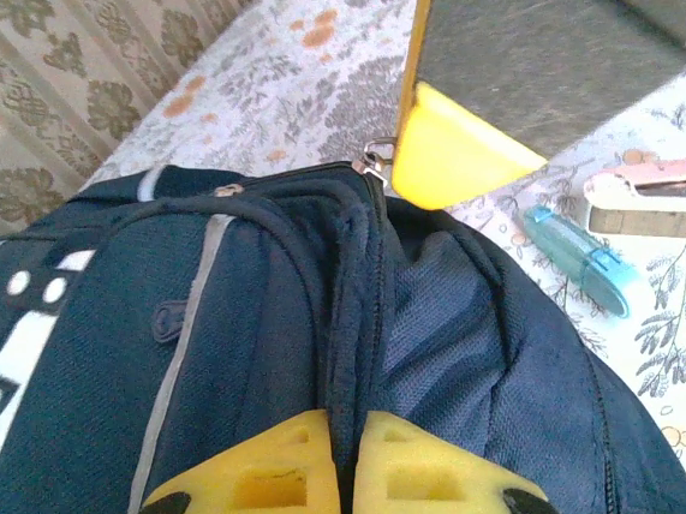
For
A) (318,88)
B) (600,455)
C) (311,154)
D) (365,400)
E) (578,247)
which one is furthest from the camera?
(318,88)

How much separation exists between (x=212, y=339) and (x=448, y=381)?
0.075 metres

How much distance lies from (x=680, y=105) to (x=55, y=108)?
57.4 centimetres

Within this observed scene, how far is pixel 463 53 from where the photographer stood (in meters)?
0.099

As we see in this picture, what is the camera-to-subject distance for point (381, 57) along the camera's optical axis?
1.540 feet

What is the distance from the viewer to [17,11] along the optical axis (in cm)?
46.0

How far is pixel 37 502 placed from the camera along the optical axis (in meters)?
0.150

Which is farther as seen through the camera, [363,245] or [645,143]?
[645,143]

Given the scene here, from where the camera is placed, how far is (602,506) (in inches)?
4.09

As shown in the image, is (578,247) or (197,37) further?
(197,37)

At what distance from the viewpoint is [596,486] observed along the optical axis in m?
0.105

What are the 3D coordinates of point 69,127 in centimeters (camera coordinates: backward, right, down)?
(-51.9, -30.7, -14.5)

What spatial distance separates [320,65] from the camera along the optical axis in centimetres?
49.9

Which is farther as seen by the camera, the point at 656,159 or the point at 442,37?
the point at 656,159

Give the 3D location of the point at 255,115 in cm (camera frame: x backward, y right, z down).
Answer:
(-48.3, -9.0, -14.5)

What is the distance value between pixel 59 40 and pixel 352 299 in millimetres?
552

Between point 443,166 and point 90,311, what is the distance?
14.6 centimetres

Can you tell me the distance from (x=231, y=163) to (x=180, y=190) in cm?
18.2

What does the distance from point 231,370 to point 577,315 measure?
0.197 metres

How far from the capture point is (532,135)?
10.5 cm

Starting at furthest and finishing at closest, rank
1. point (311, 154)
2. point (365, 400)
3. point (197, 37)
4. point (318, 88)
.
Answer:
point (197, 37)
point (318, 88)
point (311, 154)
point (365, 400)

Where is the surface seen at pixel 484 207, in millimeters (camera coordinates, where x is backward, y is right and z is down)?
(-317, 96, -34)

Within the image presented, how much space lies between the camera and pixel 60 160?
518mm
